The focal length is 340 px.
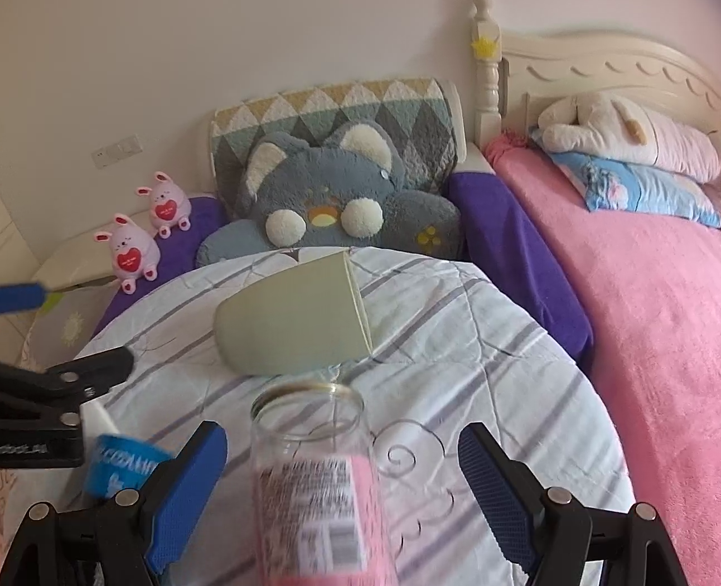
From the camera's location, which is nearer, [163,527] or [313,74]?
[163,527]

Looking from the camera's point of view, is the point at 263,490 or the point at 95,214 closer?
the point at 263,490

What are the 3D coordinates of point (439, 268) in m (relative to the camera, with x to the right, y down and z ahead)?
(0.076, -0.025, 0.329)

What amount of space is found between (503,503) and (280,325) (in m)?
0.179

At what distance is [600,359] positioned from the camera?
0.441 meters

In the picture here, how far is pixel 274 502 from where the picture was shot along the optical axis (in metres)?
0.128

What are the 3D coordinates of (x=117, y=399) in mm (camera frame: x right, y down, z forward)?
(-226, 92, 251)

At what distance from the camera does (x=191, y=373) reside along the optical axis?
0.266 meters

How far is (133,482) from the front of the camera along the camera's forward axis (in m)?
0.145

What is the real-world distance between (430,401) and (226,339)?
0.149 metres

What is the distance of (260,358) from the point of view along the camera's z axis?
0.230 metres

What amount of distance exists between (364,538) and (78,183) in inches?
66.45

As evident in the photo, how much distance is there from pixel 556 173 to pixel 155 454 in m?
1.024

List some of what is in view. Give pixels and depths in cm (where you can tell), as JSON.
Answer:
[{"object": "pink bed", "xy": [683, 318]}, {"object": "grey cat plush", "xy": [337, 206], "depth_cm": 78.1}, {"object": "pink label", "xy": [326, 524], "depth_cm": 11.9}]

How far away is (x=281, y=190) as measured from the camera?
2.594 feet

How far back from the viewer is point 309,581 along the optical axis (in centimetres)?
9.9

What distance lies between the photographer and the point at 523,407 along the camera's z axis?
0.695 ft

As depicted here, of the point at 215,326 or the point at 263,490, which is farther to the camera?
the point at 215,326
